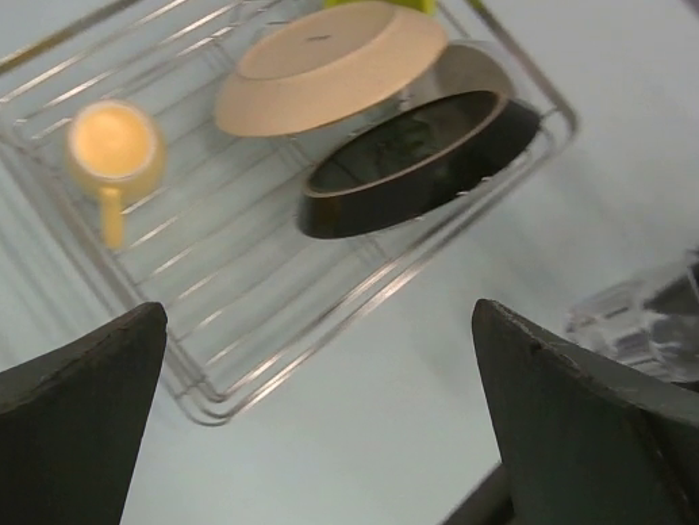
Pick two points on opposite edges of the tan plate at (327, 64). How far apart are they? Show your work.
Physical size ≈ 18.5 cm
Edge pixels: (215, 112), (436, 20)
Apparent size = √((436 - 215)² + (112 - 20)²) = 239 px
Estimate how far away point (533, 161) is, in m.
0.563
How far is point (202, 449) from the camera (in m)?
0.448
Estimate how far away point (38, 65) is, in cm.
49.2
